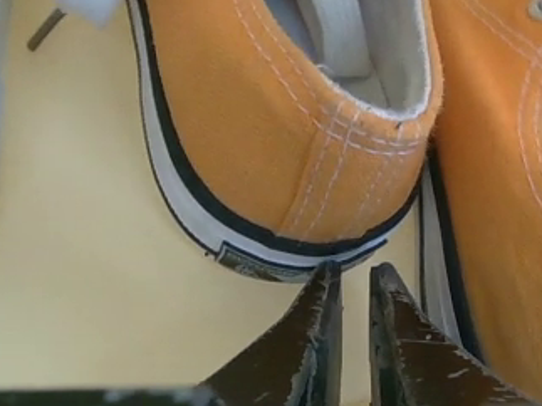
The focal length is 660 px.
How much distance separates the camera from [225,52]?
117 millimetres

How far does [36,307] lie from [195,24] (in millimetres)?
61

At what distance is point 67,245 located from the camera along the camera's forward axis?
0.135 meters

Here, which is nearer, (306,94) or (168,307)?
(306,94)

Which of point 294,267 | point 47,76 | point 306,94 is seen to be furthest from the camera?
point 47,76

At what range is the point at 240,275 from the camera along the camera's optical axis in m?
0.140

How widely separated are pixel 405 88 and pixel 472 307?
4.6 centimetres

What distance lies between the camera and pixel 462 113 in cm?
13.6

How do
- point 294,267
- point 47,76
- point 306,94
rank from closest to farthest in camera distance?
point 306,94 → point 294,267 → point 47,76

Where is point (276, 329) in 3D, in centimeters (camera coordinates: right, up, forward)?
(0.1, -2.0, 10.4)

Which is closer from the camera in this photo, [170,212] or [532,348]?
[532,348]

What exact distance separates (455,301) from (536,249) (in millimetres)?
26

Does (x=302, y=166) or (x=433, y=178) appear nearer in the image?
(x=302, y=166)

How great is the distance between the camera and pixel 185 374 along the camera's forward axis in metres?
0.131

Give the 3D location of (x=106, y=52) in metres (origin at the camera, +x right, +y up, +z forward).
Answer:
(-0.039, 0.036, 0.161)

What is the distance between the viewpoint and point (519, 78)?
134 millimetres

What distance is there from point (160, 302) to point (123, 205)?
0.022 metres

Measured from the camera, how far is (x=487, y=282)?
0.121 metres

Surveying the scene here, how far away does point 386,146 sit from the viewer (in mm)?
113

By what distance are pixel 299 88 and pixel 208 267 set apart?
0.157ft

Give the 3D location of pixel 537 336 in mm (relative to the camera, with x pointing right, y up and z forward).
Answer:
(46, -23, 110)

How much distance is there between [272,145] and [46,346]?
56 millimetres

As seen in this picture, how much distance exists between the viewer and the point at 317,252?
127mm
